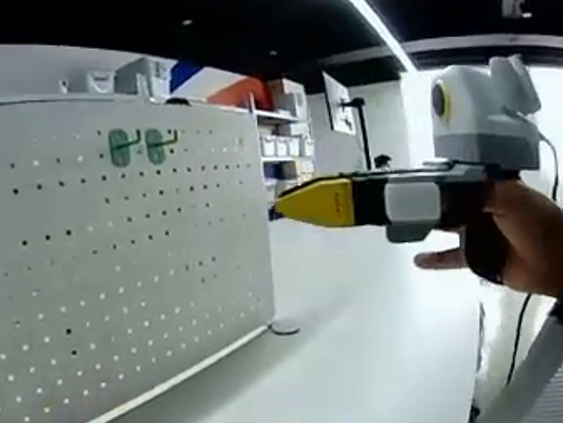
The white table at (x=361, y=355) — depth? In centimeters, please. 48.0 centimeters
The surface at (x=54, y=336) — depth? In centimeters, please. 28.5 centimeters
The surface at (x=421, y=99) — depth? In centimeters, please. 521.5 centimeters
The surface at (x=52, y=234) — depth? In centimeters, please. 29.4 centimeters
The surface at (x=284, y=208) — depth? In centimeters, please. 21.1 centimeters
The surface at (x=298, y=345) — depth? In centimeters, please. 52.7 centimeters
